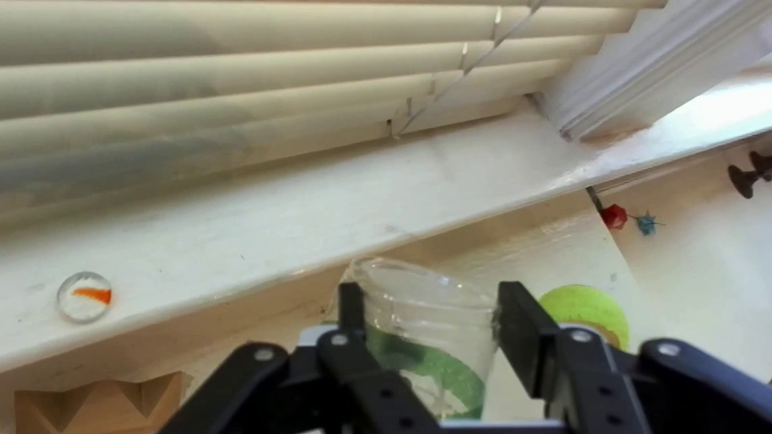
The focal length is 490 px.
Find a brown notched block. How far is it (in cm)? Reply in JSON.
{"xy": [111, 405], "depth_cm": 21.4}
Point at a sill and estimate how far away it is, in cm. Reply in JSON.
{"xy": [191, 247], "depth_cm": 20.3}
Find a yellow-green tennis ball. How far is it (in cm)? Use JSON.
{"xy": [578, 304], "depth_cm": 33.2}
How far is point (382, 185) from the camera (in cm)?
26.5
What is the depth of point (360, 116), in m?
0.236
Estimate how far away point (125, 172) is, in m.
0.187
